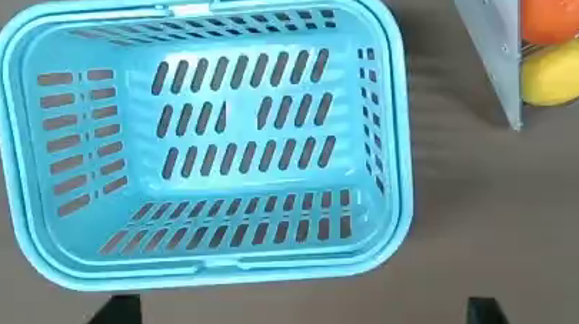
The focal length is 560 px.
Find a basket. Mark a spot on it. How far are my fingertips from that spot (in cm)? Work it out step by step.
Where the fingertips would meet: at (307, 306), depth ≈ 15.6 cm
Basket: at (198, 269), depth ≈ 45.1 cm
Ahead = object depth - fingertip depth = 45.1 - 15.6 = 29.5 cm
Right of the fingertips ≈ -10.5 cm
Down from the fingertips ≈ 6.6 cm
Total distance = sqrt(ahead^2 + right^2 + down^2) = sqrt(29.5^2 + (-10.5)^2 + 6.6^2) = 32.0 cm
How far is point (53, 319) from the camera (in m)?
0.64
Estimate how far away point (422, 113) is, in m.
0.60
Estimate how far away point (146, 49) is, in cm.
59.4
